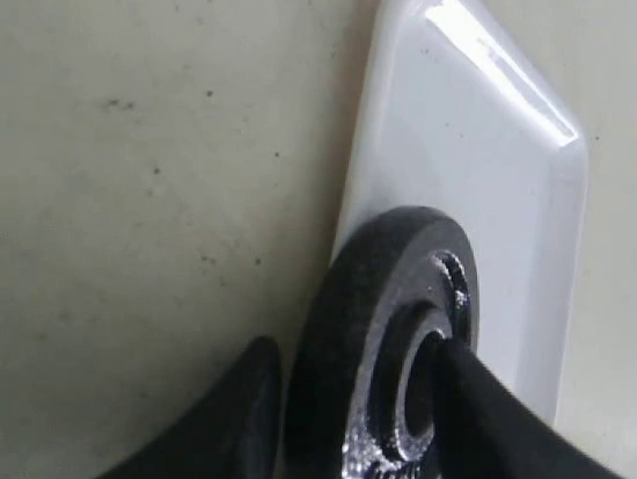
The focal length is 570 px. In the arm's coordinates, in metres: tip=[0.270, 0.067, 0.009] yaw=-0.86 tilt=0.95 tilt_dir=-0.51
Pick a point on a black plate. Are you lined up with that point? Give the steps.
Black plate: pixel (371, 423)
Going straight down, the gripper lands at: (357, 374)
Offset right in the image: about 0.009 m
Offset up in the image: about -0.014 m
Image right, in the arm's axes = (cos(yaw), sin(yaw)) = (cos(-0.86), sin(-0.86)) = (0.652, -0.758)
Image up, in the arm's axes = (-sin(yaw), cos(yaw)) = (0.758, 0.652)
Move = offset right * image right + offset up * image up = 0.009 * (0.652, -0.758) + (-0.014) * (0.758, 0.652) = (-0.005, -0.016) m
New position = tip + move = (0.270, 0.067) + (-0.005, -0.016) = (0.265, 0.051) m
Distance to move = sqrt((-0.005)^2 + (-0.016)^2) = 0.017 m
Lined up (within 0.02 m)? 0.017 < 0.02, so yes
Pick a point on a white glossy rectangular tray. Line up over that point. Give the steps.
White glossy rectangular tray: pixel (487, 167)
Going straight down, the gripper lands at: (357, 374)
Offset right in the image: about 0.118 m
Offset up in the image: about 0.048 m
Image right, in the arm's axes = (cos(yaw), sin(yaw)) = (cos(-0.86), sin(-0.86)) = (0.652, -0.758)
Image up, in the arm's axes = (-sin(yaw), cos(yaw)) = (0.758, 0.652)
Move = offset right * image right + offset up * image up = 0.118 * (0.652, -0.758) + 0.048 * (0.758, 0.652) = (0.113, -0.058) m
New position = tip + move = (0.270, 0.067) + (0.113, -0.058) = (0.383, 0.009) m
Distance to move = sqrt(0.113^2 + (-0.058)^2) = 0.127 m
Already lined up (within 0.02 m)? 0.127 >= 0.02, so no
